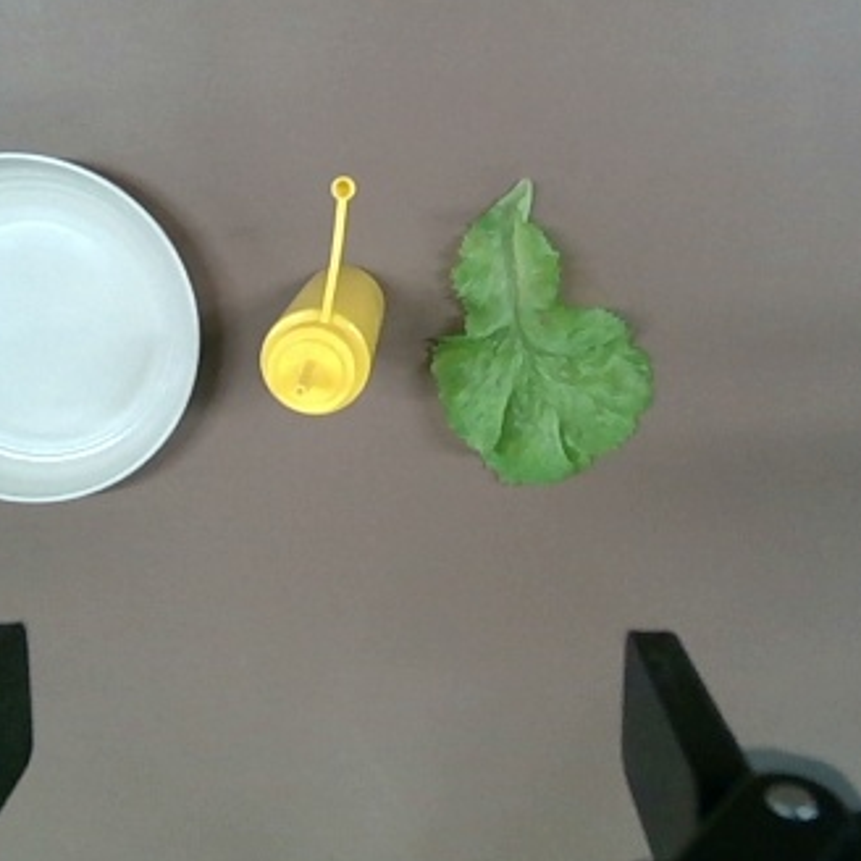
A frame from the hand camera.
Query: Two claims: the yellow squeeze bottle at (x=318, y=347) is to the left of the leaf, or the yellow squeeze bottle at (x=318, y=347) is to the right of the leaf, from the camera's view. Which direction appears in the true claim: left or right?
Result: Left
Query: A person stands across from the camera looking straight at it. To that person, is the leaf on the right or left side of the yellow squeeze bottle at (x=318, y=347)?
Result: Left
